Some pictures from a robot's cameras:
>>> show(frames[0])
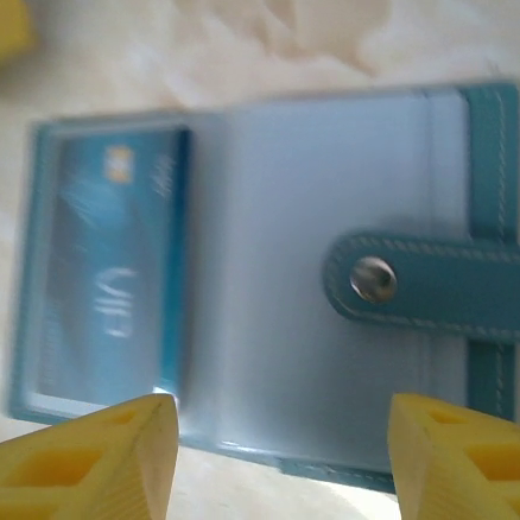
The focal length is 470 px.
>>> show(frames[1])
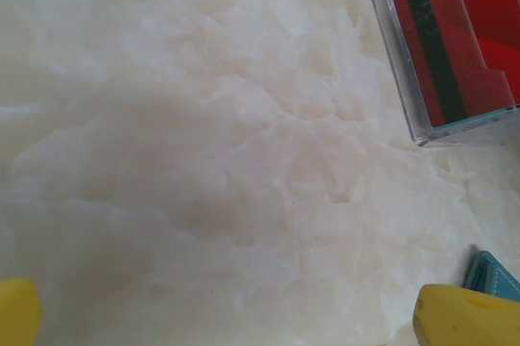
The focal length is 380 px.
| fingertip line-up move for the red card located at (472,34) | 13cm to the right and 5cm up |
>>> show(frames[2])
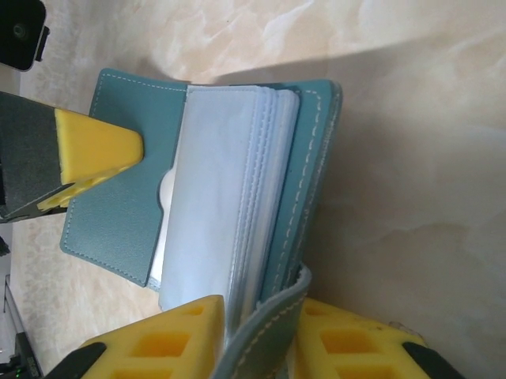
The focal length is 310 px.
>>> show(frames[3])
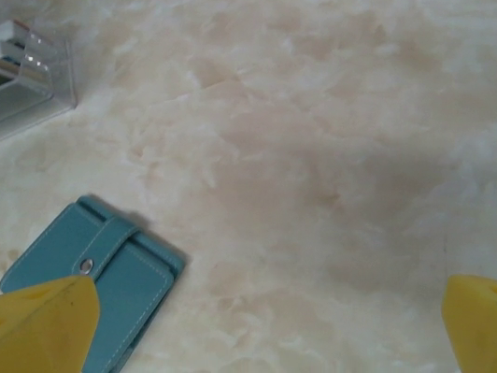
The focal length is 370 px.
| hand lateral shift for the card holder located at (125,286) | 9cm to the left |
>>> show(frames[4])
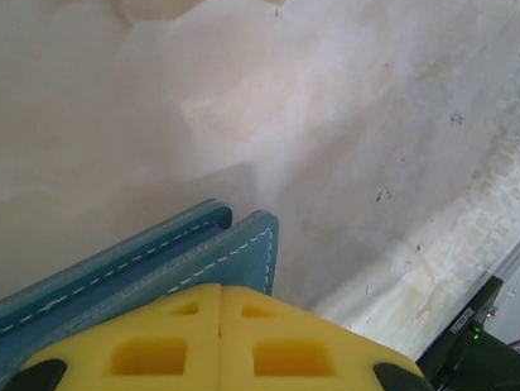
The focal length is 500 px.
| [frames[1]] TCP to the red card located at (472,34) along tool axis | 14cm |
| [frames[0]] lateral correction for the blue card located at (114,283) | left |
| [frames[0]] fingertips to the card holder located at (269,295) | 0cm to the left, 0cm up and 4cm forward |
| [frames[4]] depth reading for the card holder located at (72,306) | 8cm |
